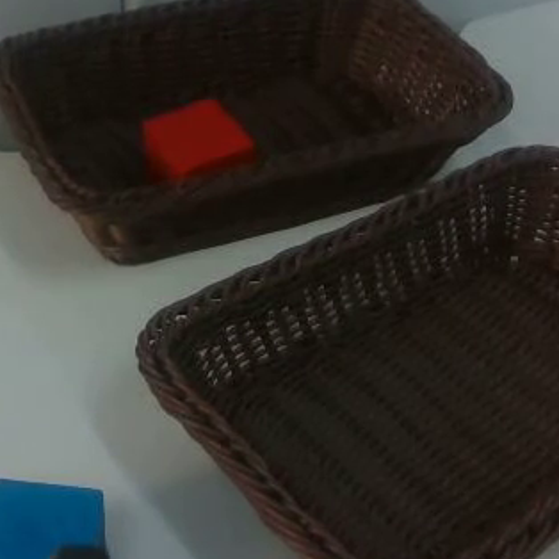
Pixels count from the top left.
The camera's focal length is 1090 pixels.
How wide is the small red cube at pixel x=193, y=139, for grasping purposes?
5.6 cm or so.
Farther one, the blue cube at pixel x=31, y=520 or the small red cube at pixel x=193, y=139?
The small red cube is farther.
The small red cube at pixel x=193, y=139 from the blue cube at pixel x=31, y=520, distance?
That's roughly 27.0 cm.
